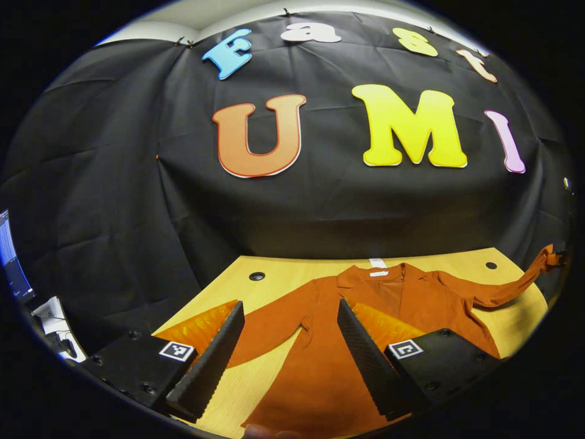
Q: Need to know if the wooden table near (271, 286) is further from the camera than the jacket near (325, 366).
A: Yep.
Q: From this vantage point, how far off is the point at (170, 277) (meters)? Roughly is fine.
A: Roughly 0.65 m from the viewpoint.
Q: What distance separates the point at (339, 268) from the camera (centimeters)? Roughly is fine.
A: The camera is 60 cm from the point at (339, 268).
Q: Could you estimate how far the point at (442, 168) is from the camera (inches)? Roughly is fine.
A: Maybe 17 in.
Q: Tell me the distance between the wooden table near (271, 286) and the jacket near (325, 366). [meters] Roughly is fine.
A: 0.33 m or so.
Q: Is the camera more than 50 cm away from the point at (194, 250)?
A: Yep.
